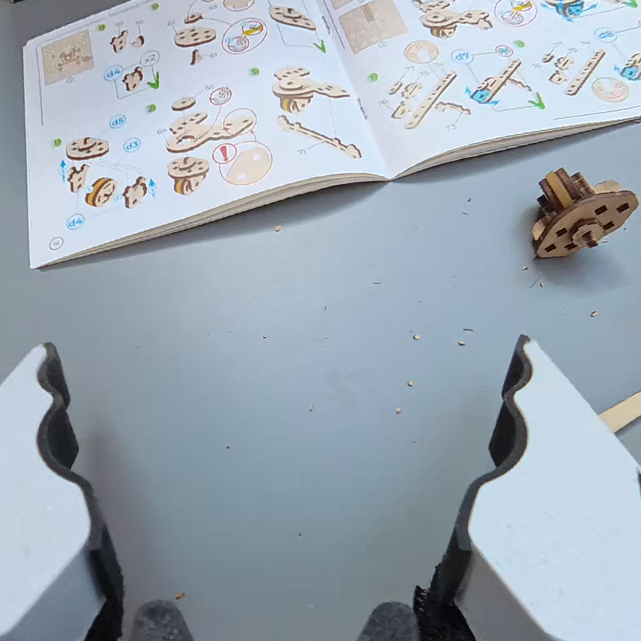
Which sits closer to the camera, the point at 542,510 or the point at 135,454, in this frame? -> The point at 542,510 is nearer.
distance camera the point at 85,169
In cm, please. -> Estimated at 20.3 cm.
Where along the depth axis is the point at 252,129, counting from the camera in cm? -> About 20.1 cm.
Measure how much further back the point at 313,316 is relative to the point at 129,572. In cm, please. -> About 4.1 cm.
